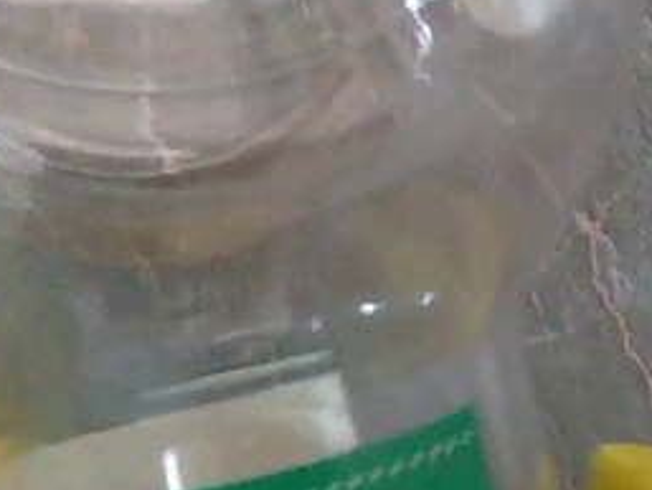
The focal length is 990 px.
**For the log: distance between the green-label bottle at (166, 29) and pixel (348, 153) (m)? Number only.**
0.023

**The green-label bottle at (166, 29) — depth (m)? Number only.**
0.103

**Guess how far pixel (29, 420) is from the lens. Report lengths in m. Number only.**
0.101

**Is pixel (630, 168) less than 0.21 meters out from the lens? Yes or no?**
yes

**What's the distance to pixel (107, 346) from the camera position (m)? Number only.**
0.101

